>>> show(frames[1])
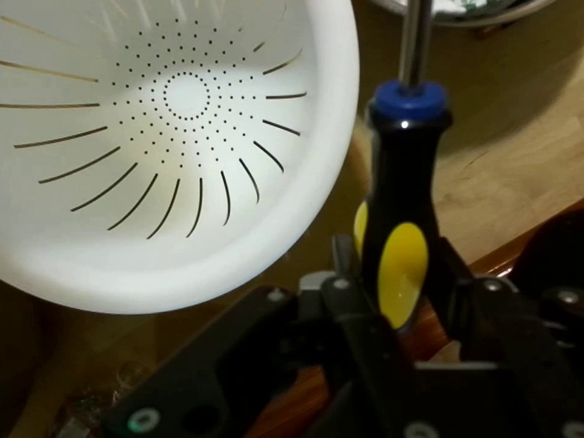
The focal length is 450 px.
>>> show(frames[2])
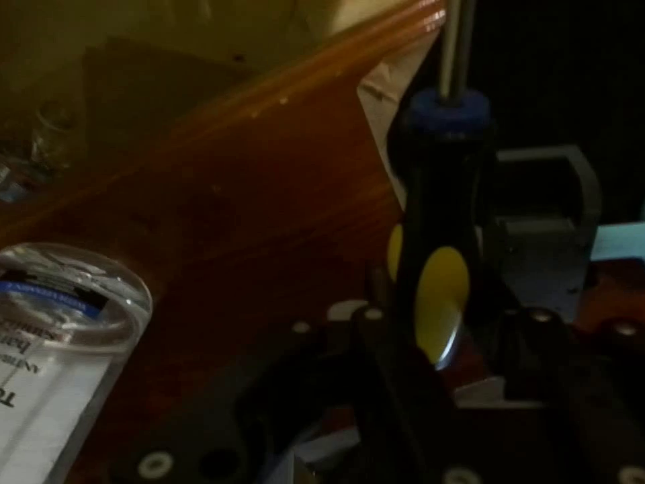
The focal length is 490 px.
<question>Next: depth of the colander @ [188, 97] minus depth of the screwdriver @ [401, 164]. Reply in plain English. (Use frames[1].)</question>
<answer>The depth of the colander @ [188, 97] minus the depth of the screwdriver @ [401, 164] comes out to 24.9 cm.</answer>
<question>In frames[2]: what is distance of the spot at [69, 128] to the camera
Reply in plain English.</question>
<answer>The spot at [69, 128] is at a depth of 43.1 cm.</answer>
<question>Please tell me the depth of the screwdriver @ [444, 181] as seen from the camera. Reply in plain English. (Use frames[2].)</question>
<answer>Measured from the camera, the screwdriver @ [444, 181] is 13.8 cm away.</answer>
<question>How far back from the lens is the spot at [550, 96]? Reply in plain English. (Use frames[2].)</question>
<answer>From the lens, the spot at [550, 96] is about 29.9 cm away.</answer>
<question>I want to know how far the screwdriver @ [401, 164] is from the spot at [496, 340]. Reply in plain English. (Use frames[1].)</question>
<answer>A straight line from the screwdriver @ [401, 164] to the spot at [496, 340] would be 6.1 cm long.</answer>
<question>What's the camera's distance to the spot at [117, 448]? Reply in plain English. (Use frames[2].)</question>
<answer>The photo places the spot at [117, 448] at a depth of 40.7 cm.</answer>
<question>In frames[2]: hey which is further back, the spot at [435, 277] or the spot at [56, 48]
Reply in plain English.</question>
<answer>Of the spot at [435, 277] and the spot at [56, 48], the more distant from the viewpoint is the spot at [56, 48].</answer>
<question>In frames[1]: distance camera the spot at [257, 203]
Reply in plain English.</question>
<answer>The spot at [257, 203] lies at roughly 31.7 cm from the camera.</answer>
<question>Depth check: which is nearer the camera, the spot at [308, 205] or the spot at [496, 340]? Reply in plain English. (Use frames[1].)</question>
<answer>Between the spot at [496, 340] and the spot at [308, 205], the nearer to the camera turns out to be the spot at [496, 340].</answer>
